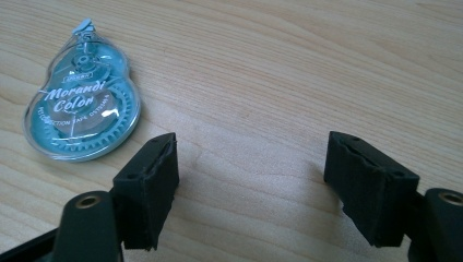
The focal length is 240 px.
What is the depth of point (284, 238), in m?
0.096
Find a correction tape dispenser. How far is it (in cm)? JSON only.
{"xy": [82, 111], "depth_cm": 10.7}
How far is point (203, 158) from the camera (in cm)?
11.3
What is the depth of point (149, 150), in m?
0.077
